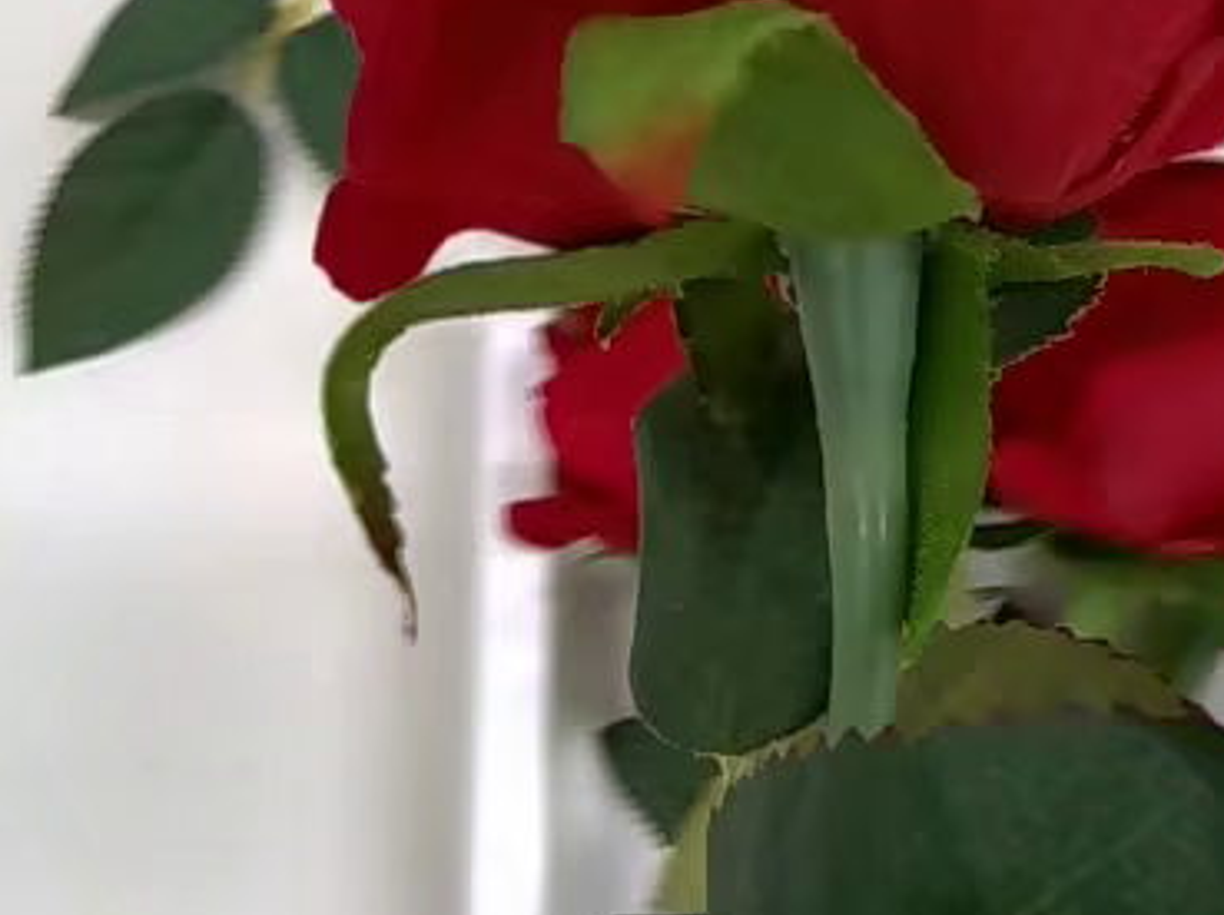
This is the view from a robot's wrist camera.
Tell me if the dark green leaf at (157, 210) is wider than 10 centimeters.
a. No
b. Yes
a
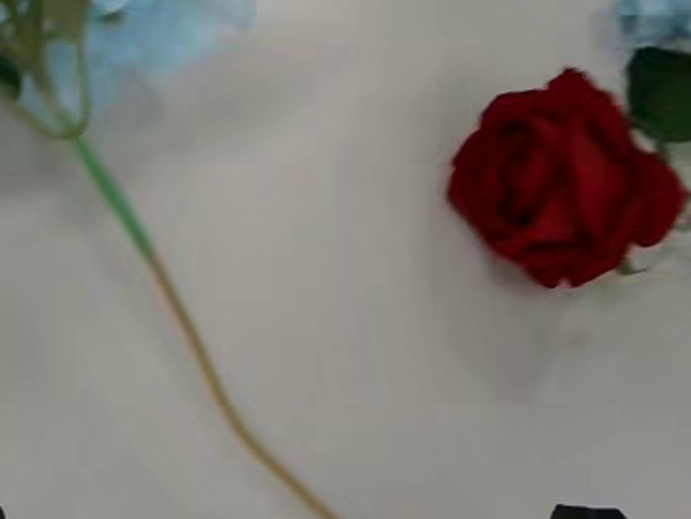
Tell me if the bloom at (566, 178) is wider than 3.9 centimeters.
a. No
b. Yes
b
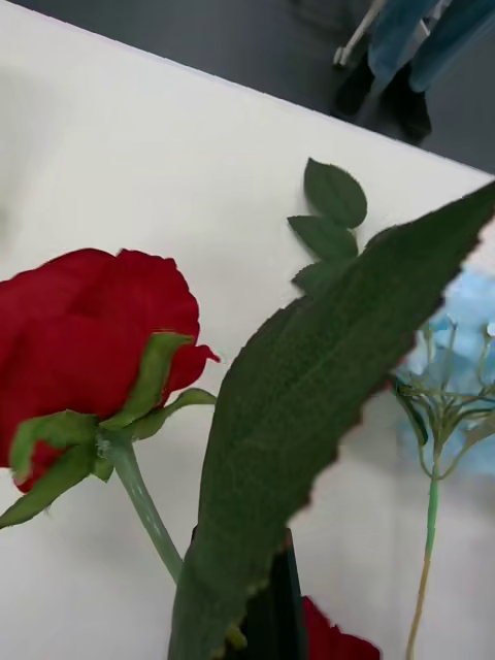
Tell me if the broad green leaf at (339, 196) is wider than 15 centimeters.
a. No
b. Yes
a
